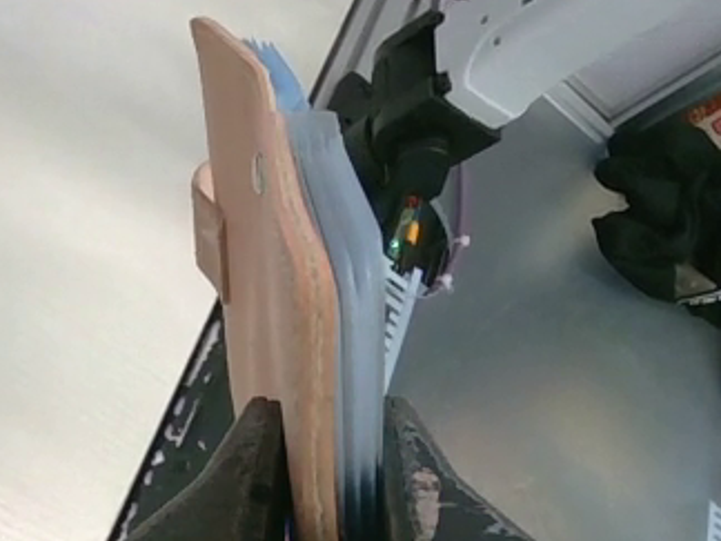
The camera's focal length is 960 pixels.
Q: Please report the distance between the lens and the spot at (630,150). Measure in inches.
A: About 35.4 inches.
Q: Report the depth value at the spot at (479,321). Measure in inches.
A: About 28.5 inches.
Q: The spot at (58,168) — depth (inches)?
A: About 21.8 inches.
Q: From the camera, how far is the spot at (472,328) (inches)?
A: About 28.2 inches.
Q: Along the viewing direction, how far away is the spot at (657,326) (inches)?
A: About 34.3 inches.
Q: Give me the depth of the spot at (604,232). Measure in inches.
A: About 33.6 inches.
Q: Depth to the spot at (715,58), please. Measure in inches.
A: About 34.4 inches.
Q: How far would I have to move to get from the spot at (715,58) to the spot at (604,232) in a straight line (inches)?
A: About 7.5 inches.
